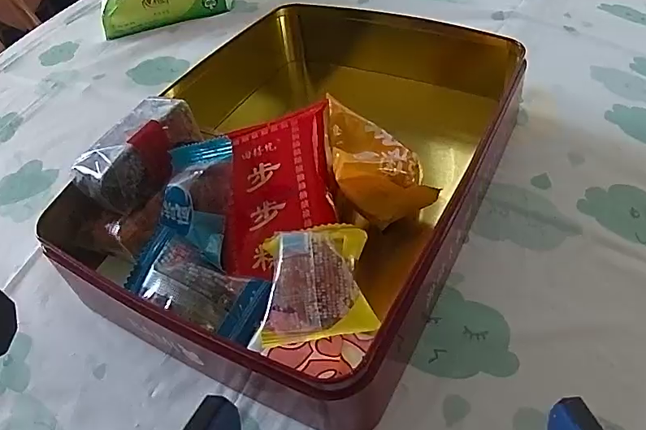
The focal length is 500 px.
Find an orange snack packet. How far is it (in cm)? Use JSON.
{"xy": [375, 170], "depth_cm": 20.8}
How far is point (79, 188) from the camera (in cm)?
20.4
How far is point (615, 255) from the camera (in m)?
0.235
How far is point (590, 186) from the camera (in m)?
0.265
